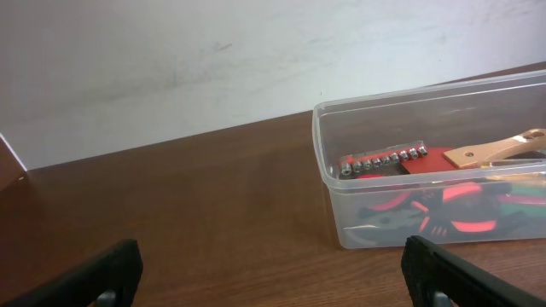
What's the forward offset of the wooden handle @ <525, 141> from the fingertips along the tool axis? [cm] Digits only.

25.1

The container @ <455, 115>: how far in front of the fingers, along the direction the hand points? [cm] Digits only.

28.8

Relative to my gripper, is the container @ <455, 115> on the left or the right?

right

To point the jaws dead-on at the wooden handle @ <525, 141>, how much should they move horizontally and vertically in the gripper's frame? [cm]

right: 32.2, down: 6.8

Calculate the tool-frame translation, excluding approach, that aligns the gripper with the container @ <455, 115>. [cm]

right: 24.7, down: 4.5

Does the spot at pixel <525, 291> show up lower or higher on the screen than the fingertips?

lower

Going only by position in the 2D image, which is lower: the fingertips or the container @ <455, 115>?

the fingertips

